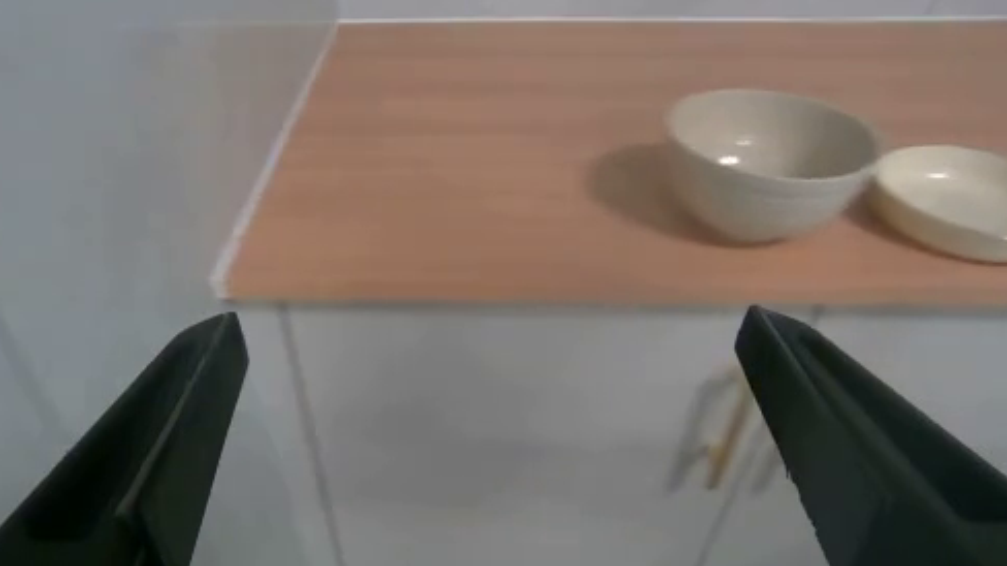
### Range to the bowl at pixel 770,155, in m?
0.525 metres

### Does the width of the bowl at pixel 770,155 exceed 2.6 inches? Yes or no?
yes

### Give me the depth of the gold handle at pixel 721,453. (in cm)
57.3 centimetres

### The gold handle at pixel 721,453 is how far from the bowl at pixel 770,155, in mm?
245 millimetres

